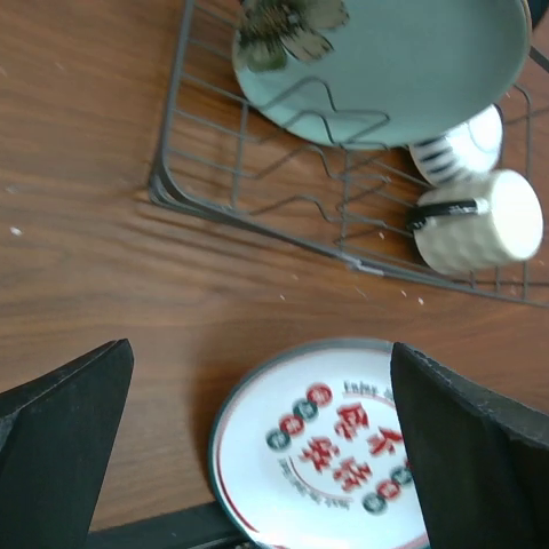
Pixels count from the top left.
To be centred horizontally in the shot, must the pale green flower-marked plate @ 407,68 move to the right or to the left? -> left
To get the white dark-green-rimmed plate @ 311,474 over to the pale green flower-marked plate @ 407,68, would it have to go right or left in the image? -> right
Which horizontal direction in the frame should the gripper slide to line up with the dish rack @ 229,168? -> left
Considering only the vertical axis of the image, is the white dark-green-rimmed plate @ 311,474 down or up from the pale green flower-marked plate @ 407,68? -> down
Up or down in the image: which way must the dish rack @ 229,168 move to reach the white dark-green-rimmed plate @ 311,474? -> down
